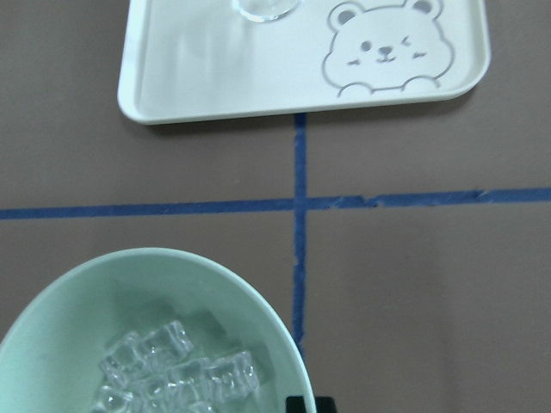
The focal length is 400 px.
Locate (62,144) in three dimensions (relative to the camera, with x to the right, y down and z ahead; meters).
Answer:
(-0.203, -0.057, 0.377)

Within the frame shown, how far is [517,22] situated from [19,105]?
461 mm

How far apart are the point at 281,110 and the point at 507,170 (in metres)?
0.177

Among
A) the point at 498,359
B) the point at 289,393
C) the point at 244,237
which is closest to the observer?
the point at 289,393

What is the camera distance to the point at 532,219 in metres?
0.279

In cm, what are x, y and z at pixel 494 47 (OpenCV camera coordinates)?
(17.2, -12.4, 31.3)

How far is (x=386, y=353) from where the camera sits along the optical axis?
27.9 cm

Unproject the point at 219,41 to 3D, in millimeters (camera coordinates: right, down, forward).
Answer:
(-52, -150, 364)

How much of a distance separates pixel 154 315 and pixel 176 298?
0.015 m

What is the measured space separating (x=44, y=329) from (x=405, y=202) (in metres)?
0.242

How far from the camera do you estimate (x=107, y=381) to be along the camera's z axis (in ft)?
0.635

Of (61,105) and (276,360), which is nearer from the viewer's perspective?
(276,360)

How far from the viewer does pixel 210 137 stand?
13.61 inches

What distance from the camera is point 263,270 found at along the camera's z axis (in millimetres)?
309

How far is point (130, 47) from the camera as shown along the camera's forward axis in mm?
376

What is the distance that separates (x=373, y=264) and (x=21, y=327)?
0.219 m

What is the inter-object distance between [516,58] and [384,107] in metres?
0.107

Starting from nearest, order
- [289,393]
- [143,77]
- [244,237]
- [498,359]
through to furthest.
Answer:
[289,393] < [498,359] < [244,237] < [143,77]

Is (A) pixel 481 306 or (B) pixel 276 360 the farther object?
(A) pixel 481 306

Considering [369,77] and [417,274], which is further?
[369,77]

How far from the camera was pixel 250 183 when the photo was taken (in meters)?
0.328

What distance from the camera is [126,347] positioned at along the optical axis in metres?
0.195

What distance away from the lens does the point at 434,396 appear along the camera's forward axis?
267mm
